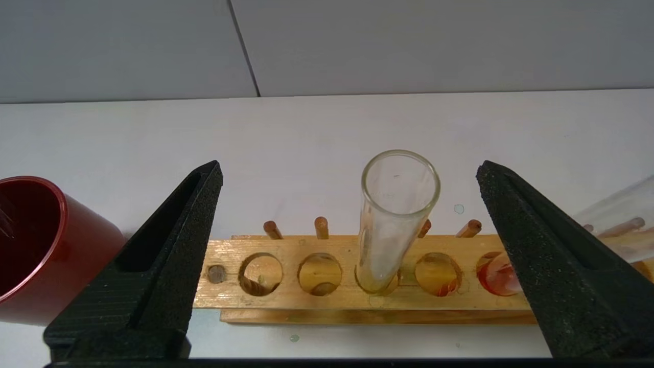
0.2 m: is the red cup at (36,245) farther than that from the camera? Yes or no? Yes.
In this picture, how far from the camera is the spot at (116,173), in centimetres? That's 31.8 cm.
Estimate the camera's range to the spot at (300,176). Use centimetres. It's roughly 30.5 cm from the lens.
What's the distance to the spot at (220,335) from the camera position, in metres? Roughly 0.241 m.
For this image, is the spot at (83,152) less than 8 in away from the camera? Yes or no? No.
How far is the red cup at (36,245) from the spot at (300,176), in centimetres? It's about 20.7 cm.
